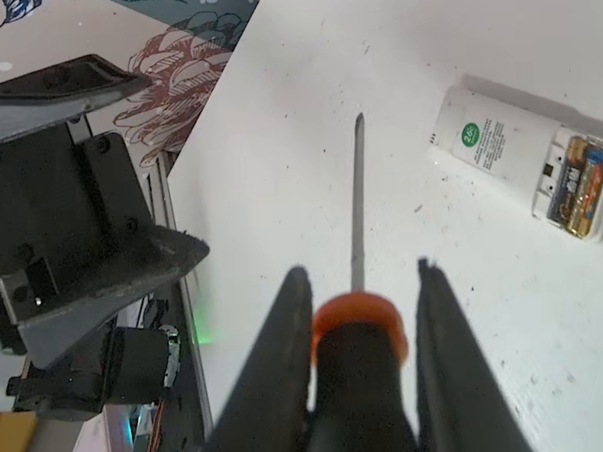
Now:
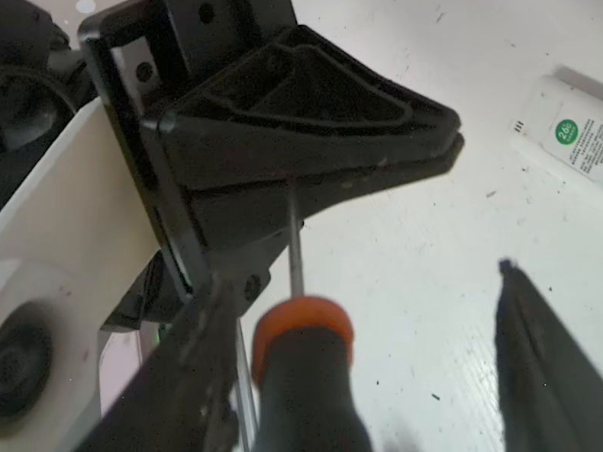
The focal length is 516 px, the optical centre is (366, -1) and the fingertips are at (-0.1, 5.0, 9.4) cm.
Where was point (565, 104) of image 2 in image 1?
[467, 109]
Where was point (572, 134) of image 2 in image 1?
[475, 136]
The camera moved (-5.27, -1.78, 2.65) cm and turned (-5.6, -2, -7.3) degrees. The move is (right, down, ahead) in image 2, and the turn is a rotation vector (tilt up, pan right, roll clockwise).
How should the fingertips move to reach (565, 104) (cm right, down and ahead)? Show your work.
Match in image 1: (467, 109)
Lens distortion: small
Corrected for the turn = (467, 109) rotated by (5.6, 2, 7.3) degrees = (472, 71)
Parallax in x = 472 - 565 = -93 px
Pixels from centre = 472 - 366 = 106 px
Depth = (focal length × move right - pixels from centre × move ahead) / parallax = (516 × (-5.27) - 106 × 2.65) / (-93) = (-2719.32 - 280.9) / (-93) = -3000.22 / (-93) = 32.3 cm
Right of the camera ≈ 12.5 cm
Down from the camera ≈ 6.2 cm
From the fingertips = (right, down, depth) - fingertips = (12.5, 6.2, 32.3) - (-0.1, 5.0, 9.4) = (12.6, 1.2, 22.9) cm
Between the fingers? no
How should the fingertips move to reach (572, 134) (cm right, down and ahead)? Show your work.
Match in image 1: (475, 136)
Lens distortion: small
Corrected for the turn = (475, 136) rotated by (5.6, 2, 7.3) degrees = (476, 98)
Parallax in x = 476 - 572 = -96 px
Pixels from centre = 476 - 366 = 110 px
Depth = (focal length × move right - pixels from centre × move ahead) / parallax = (516 × (-5.27) - 110 × 2.65) / (-96) = (-2719.32 - 291.5) / (-96) = -3010.82 / (-96) = 31.4 cm
Right of the camera ≈ 12.6 cm
Down from the camera ≈ 7.7 cm
From the fingertips = (right, down, depth) - fingertips = (12.6, 7.7, 31.4) - (-0.1, 5.0, 9.4) = (12.7, 2.7, 22.0) cm
Between the fingers? no
